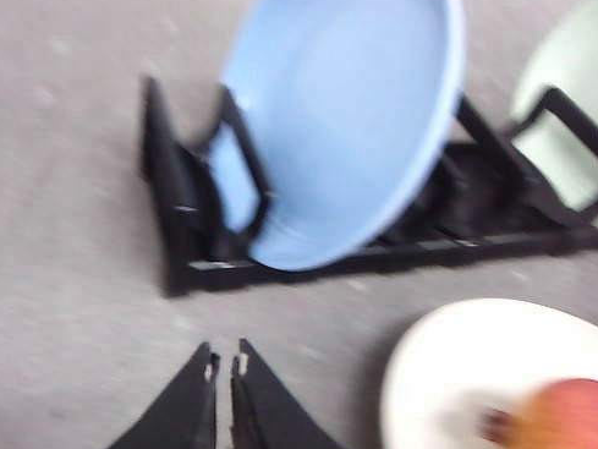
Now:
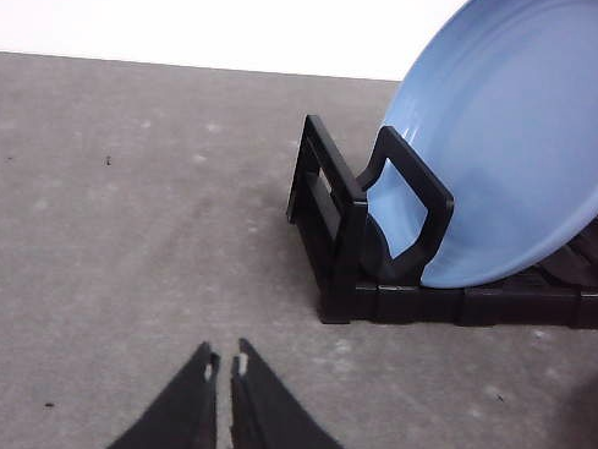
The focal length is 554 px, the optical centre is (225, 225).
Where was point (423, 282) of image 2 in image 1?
[254, 258]
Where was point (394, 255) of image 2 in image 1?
[230, 225]
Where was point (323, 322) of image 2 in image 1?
[165, 298]
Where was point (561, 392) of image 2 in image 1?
[367, 345]
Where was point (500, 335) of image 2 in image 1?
[321, 291]
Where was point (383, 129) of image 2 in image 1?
[222, 88]
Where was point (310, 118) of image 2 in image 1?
[151, 81]
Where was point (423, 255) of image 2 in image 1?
[253, 237]
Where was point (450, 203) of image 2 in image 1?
[273, 194]
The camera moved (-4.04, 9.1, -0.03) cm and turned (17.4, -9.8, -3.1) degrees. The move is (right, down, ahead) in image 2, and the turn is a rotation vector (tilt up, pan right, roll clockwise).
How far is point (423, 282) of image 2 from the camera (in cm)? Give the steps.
Same point in image 1: (254, 258)
Lens distortion: small
Without the rotation = (254, 258) rotated by (-17.4, 9.8, 3.1) degrees = (350, 444)
Shift in y = 444 - 282 = 162 px
Pixels from centre = 444 - 225 = 219 px
Depth = (focal length · move down - pixels from centre · move ahead) / shift = (554 · 9.1 - 219 · (-0.03)) / 162 = (5041.4 - (-6.57)) / 162 = 5047.97 / 162 = 31.2 cm
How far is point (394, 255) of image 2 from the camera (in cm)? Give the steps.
Same point in image 1: (230, 225)
Lens distortion: small
Without the rotation = (230, 225) rotated by (-17.4, 9.8, 3.1) degrees = (324, 403)
Shift in y = 403 - 255 = 148 px
Pixels from centre = 403 - 225 = 178 px
Depth = (focal length · move down - pixels from centre · move ahead) / shift = (554 · 9.1 - 178 · (-0.03)) / 148 = (5041.4 - (-5.34)) / 148 = 5046.74 / 148 = 34.1 cm
